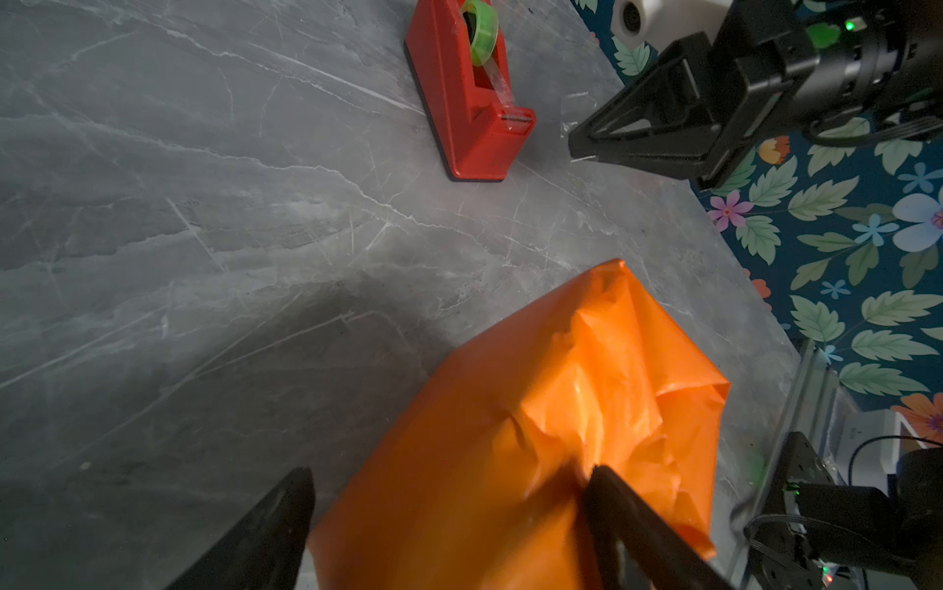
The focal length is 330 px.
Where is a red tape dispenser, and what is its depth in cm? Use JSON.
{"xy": [457, 54], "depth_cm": 24.8}
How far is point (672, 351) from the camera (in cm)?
12.1
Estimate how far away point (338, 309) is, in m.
0.205
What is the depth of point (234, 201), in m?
0.200
